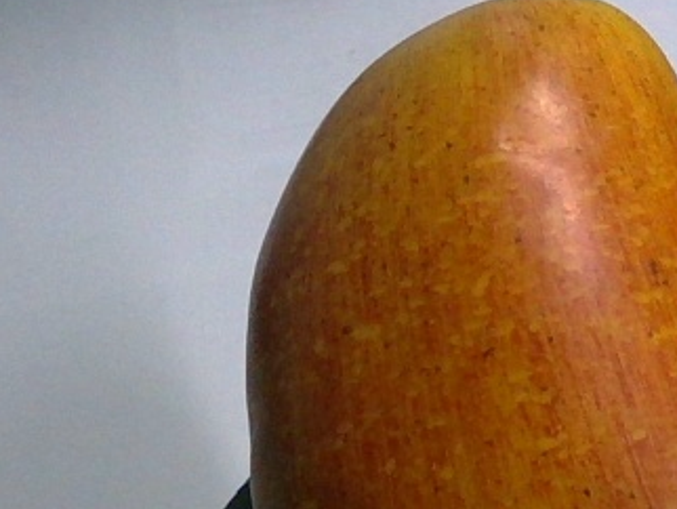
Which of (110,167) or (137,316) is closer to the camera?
(137,316)

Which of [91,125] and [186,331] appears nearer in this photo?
[186,331]

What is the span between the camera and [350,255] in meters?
0.073

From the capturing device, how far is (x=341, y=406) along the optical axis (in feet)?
0.222

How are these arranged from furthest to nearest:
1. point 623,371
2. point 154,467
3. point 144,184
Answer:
point 144,184 > point 154,467 > point 623,371

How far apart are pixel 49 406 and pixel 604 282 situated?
195mm

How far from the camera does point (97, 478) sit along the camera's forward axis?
8.58 inches

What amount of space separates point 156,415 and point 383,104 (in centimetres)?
16.7

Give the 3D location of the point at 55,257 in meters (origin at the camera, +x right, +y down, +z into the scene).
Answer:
(-0.081, 0.001, 0.266)

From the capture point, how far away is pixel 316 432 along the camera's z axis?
0.226ft

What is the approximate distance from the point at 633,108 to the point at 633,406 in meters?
0.031

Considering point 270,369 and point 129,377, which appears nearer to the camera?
point 270,369

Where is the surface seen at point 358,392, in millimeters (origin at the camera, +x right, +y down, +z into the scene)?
(2, 11, 67)

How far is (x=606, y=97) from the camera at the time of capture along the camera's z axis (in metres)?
0.077

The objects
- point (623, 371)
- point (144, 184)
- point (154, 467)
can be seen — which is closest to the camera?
point (623, 371)

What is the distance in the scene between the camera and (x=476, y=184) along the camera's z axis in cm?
7.1

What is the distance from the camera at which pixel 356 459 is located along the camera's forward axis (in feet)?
0.214

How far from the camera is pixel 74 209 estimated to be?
11.04 inches

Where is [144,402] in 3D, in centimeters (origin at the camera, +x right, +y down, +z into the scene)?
(-5.0, 3.9, 23.3)

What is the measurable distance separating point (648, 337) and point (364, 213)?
26 mm

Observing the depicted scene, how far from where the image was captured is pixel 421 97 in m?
0.079

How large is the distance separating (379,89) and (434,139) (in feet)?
0.036
